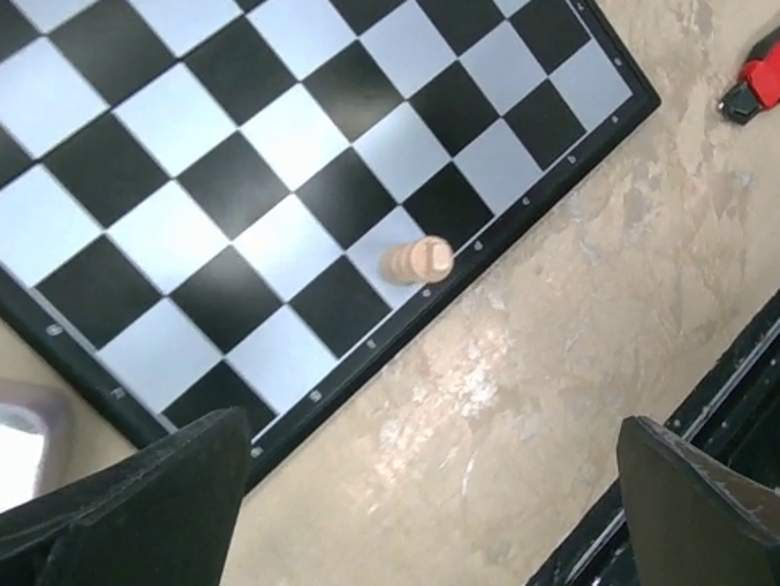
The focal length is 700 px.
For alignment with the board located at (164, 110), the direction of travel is left.
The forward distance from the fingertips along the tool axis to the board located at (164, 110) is 0.15 meters.
